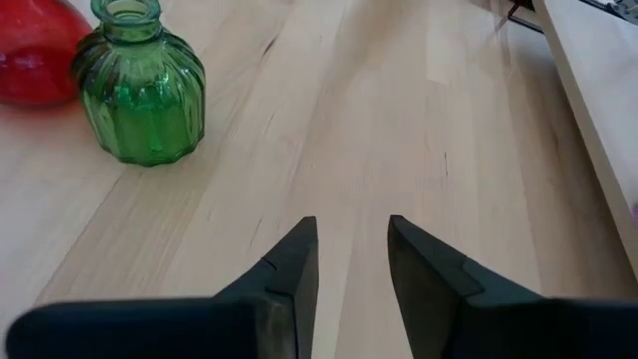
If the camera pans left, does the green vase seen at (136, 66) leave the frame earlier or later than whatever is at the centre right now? Later.
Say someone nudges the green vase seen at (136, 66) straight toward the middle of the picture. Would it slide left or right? Right.
